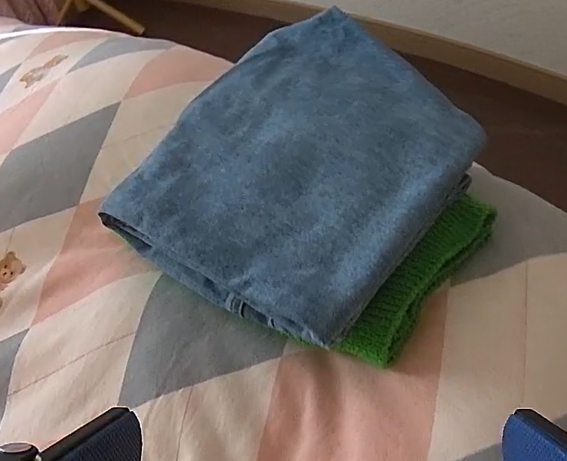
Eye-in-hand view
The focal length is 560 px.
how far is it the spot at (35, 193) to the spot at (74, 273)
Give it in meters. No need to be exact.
0.12m
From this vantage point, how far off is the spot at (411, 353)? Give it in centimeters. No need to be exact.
40cm
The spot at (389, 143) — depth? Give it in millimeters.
421mm
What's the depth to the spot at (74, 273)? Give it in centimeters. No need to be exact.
52cm
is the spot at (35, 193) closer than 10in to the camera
no
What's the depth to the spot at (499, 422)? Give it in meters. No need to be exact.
0.35m
